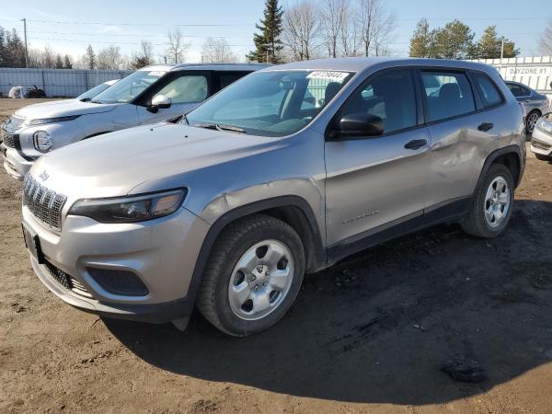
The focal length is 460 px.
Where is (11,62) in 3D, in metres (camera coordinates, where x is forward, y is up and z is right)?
(78.57, 24.66, -44.99)

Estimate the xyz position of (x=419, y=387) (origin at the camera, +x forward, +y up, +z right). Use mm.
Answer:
(2643, -1027, 813)

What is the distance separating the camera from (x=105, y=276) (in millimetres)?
2627

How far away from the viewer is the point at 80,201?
260 centimetres

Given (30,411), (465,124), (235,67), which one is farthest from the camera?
(235,67)

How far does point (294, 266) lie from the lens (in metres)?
3.17

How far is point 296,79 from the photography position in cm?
392

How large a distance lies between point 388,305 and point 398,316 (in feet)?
0.49

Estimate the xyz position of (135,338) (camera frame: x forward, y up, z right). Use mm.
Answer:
(3148, -888, -950)

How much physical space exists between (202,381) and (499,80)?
4.34 m

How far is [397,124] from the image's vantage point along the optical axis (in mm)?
3796

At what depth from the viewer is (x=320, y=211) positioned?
3219mm

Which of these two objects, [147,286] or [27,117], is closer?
[147,286]

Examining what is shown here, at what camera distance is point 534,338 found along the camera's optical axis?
10.3 ft

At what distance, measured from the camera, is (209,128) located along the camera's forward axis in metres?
3.66

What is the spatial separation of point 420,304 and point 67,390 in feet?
8.19

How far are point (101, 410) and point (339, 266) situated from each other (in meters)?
2.36

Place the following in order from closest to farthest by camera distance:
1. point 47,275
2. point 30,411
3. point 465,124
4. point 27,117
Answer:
point 30,411, point 47,275, point 465,124, point 27,117

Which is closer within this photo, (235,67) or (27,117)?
(27,117)

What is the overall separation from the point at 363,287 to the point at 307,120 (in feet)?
4.81

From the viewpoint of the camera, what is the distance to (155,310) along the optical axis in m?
2.64

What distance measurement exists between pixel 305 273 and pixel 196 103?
414 centimetres
